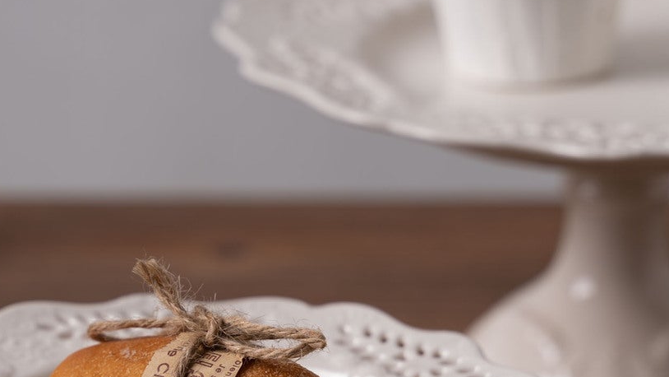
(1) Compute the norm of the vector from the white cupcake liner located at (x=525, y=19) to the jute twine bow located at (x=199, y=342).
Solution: 10.9 in
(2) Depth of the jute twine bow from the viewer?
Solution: 30.2 in
